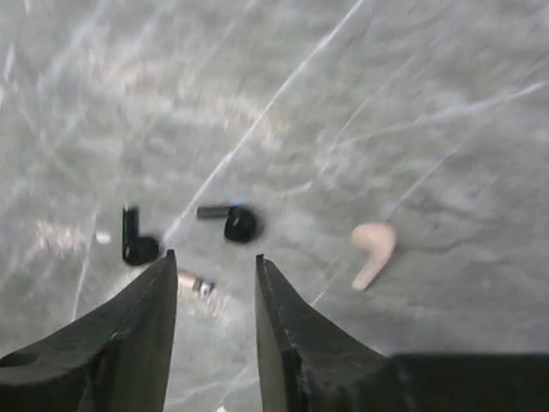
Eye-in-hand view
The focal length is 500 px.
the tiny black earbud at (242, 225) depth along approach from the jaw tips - 6.0 cm
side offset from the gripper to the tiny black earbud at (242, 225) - 1.0 cm right
